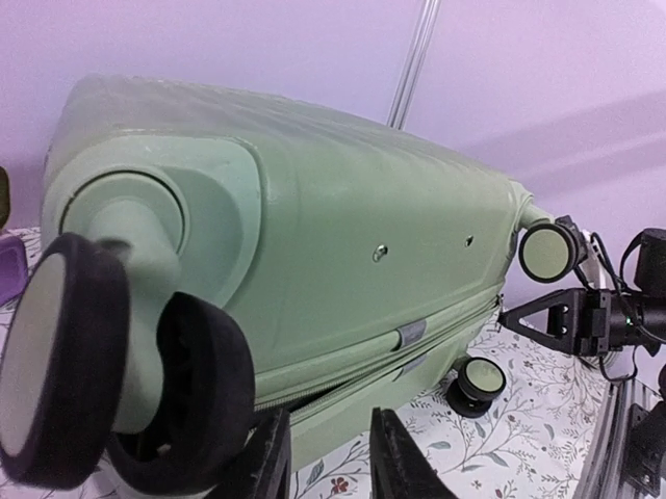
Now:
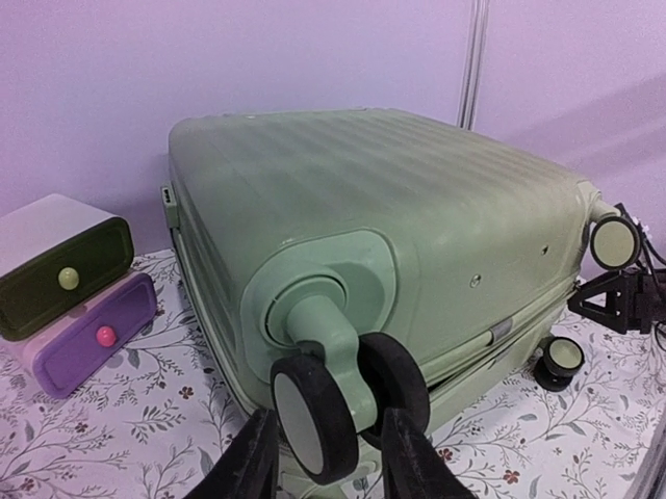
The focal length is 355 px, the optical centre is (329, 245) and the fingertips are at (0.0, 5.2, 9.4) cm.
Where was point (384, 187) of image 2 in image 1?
[273, 126]
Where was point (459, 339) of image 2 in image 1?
[356, 334]
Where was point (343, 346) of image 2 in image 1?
[153, 266]
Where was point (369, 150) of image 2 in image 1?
[273, 111]
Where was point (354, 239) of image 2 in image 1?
[210, 145]
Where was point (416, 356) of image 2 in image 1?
[292, 345]
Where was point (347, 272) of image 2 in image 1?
[189, 186]
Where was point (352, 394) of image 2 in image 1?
[135, 352]
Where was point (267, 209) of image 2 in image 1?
[120, 112]
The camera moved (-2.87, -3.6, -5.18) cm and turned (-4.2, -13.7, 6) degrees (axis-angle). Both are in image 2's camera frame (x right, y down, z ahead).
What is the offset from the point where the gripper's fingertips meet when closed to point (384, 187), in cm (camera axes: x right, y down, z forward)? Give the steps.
Same point in image 1: (273, 126)
Lens distortion: small
Without the rotation = (273, 126) rotated by (4.2, 13.7, -6) degrees = (344, 100)
Parallax in y = 100 - 187 = -87 px
Pixels from centre = 100 - 245 = -145 px
Depth = (focal length · move down - pixels from centre · move ahead) / parallax = (355 · (-3.6) - (-145) · (-5.18)) / (-87) = (-1278 - 751.1) / (-87) = -2029.1 / (-87) = 23.3 cm
Right of the camera = (x - centre x) · depth / focal length = (384 - 329) · 23.3 / 355 = 3.6 cm
Down from the camera = (y - centre y) · depth / focal length = (187 - 245) · 23.3 / 355 = -3.8 cm
From the fingertips = (right, down, depth) - fingertips = (3.6, -3.8, 23.3) - (0.0, 5.2, 9.4) = (3.6, -9.0, 13.9) cm
Between the fingers? no
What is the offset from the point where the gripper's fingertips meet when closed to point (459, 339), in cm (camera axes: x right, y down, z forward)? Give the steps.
Same point in image 1: (356, 334)
Lens distortion: too large to triangulate
Depth by eye ≈ 23.8 cm
Right of the camera ≈ 9.3 cm
Down from the camera ≈ 6.8 cm
From the fingertips = (right, down, depth) - fingertips = (9.3, 6.8, 23.8) - (0.0, 5.2, 9.4) = (9.3, 1.6, 14.4) cm
Between the fingers? no
